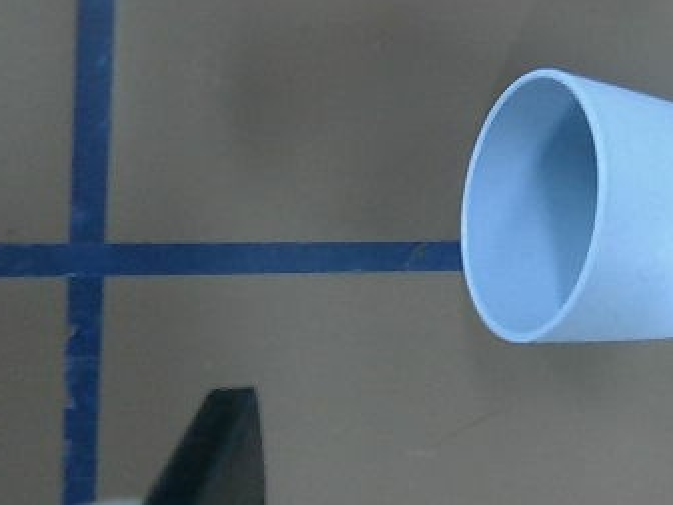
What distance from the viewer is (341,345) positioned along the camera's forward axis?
0.32 metres

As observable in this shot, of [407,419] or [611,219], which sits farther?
[407,419]

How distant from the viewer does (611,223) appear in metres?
0.23

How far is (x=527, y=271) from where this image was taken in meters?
0.29

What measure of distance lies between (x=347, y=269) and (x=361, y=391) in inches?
1.73

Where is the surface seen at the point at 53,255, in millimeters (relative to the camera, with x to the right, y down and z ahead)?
(-81, 0, 287)

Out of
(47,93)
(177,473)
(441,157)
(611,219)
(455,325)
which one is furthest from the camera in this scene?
(455,325)

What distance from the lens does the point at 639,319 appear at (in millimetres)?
256

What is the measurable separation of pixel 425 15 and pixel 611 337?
4.44 inches

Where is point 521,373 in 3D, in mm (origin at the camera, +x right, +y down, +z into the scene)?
(66, 43, 333)

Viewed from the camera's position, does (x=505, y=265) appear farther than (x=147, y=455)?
No

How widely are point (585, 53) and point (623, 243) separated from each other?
0.09 meters

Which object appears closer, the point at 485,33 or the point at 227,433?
the point at 227,433

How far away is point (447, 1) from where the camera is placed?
0.28 metres

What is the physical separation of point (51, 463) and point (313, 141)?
0.416 ft

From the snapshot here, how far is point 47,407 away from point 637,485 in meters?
0.22

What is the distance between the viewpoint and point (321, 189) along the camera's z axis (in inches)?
11.66

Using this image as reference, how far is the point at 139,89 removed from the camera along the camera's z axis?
0.28 metres

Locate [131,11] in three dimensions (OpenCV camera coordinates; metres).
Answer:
(-0.057, -0.068, 0.269)

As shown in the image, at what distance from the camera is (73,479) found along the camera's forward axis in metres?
0.31

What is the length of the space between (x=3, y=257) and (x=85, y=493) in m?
0.08

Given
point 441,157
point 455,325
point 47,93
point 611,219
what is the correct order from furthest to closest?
point 455,325, point 441,157, point 47,93, point 611,219

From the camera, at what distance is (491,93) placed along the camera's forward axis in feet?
0.97
